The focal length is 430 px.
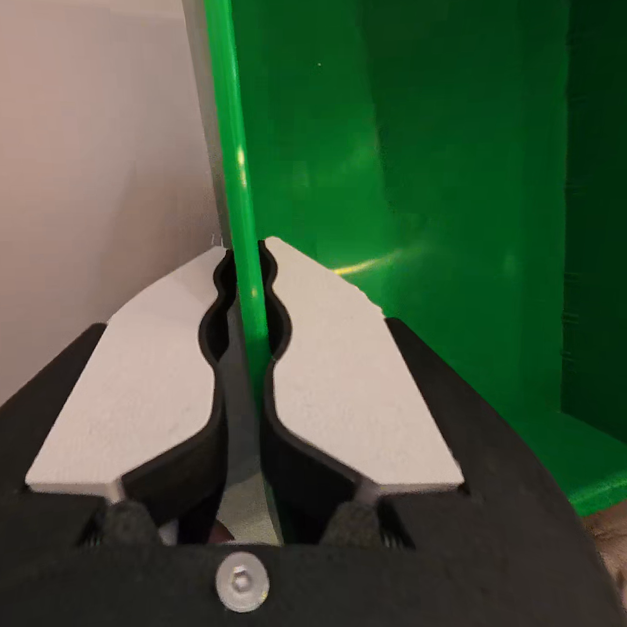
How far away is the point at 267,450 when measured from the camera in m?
0.08

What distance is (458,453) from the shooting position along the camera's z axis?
0.241 feet

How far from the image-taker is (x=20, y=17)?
21.3 cm

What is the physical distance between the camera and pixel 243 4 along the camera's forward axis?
14.5cm

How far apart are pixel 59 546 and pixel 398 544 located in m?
0.04

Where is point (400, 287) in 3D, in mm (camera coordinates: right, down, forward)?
(37, -13, 207)

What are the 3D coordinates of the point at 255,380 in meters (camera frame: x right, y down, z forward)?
(-0.015, 0.016, 0.105)

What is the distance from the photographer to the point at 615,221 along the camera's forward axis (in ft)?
0.72

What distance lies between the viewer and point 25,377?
20.2 cm

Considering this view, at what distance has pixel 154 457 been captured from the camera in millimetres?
65

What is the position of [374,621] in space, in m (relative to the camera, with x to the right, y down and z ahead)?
(0.005, 0.032, 0.050)

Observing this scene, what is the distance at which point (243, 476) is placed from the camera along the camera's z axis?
0.831 feet

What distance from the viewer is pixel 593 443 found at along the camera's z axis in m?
0.25
